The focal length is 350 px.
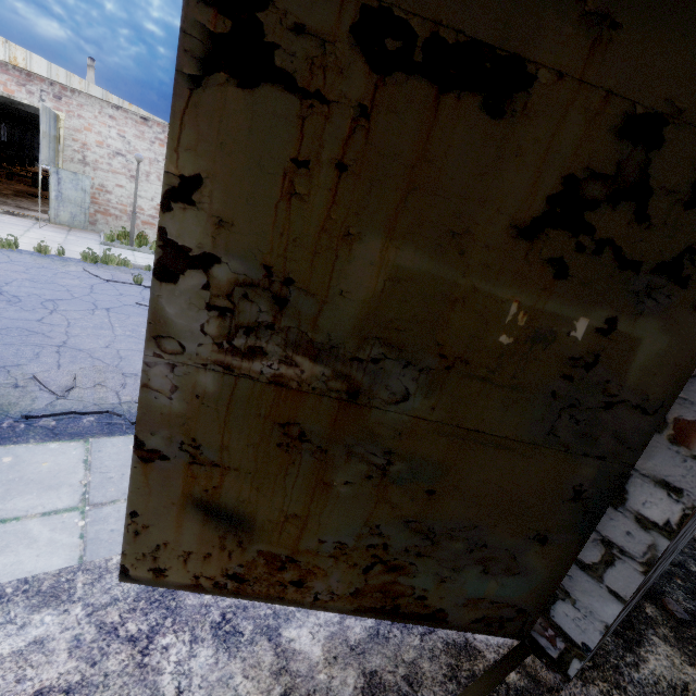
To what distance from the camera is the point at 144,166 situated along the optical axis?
14914mm

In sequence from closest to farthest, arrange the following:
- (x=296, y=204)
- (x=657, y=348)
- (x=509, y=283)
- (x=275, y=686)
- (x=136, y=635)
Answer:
(x=296, y=204)
(x=509, y=283)
(x=657, y=348)
(x=275, y=686)
(x=136, y=635)

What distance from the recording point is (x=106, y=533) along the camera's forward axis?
9.28ft

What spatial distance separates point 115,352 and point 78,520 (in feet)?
11.3

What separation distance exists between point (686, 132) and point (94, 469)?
4.84 meters

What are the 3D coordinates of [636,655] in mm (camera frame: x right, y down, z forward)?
(2225, 2367, 2682)

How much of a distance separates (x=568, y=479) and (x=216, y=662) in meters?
2.35

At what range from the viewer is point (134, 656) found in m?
2.02

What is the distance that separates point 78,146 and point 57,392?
14.4m

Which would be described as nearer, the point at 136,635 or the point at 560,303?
the point at 560,303

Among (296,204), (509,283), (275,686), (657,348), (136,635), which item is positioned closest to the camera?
(296,204)

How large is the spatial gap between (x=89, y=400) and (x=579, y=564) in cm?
521

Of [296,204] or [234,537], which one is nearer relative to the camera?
[296,204]

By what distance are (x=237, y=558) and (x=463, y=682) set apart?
5.29ft

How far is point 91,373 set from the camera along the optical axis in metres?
4.77

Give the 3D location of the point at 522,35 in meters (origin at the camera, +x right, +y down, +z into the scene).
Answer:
(0.68, -1.22, 1.36)

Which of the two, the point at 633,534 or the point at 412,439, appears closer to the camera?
the point at 412,439

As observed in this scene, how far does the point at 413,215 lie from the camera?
1555 mm

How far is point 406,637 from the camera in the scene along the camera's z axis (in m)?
2.41

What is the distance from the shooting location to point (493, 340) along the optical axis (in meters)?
1.76

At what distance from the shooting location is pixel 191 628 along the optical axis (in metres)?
2.23

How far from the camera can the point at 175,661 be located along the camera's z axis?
2.02 metres

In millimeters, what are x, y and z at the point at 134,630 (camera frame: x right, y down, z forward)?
(-1326, 1752, 2160)
